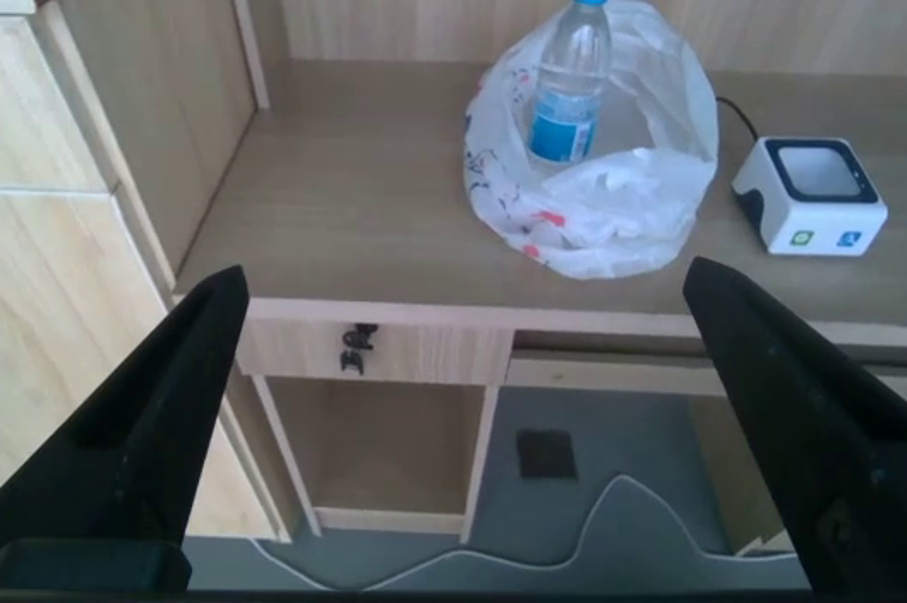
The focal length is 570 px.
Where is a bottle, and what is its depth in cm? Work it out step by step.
Position in the image: (573, 77)
Opposite edges: (540, 71), (604, 84)
Size in the image = sqrt((604 - 540)^2 + (84 - 71)^2) = 65 px
Physical size: about 5.8 cm
Distance = focal length * physical size / size in the image = 570 * 5.8 / 65 = 50.9 cm
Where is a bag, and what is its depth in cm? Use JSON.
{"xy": [600, 218], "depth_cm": 46.8}
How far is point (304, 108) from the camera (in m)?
0.700
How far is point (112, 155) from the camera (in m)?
0.427
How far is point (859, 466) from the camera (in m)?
0.080
